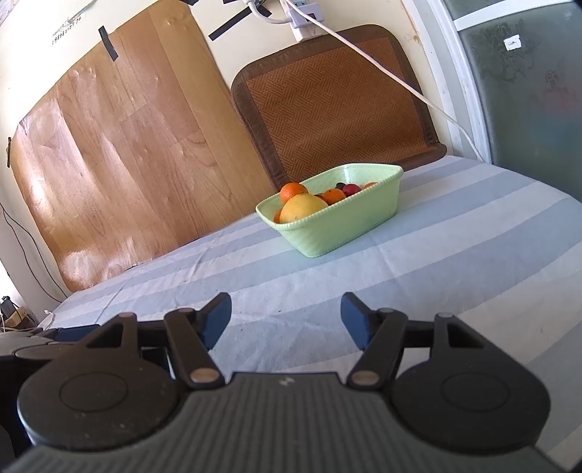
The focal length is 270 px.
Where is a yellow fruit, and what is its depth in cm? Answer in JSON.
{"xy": [300, 206], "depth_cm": 30.7}
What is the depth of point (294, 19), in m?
0.385
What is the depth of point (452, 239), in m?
0.226
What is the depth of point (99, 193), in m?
0.586
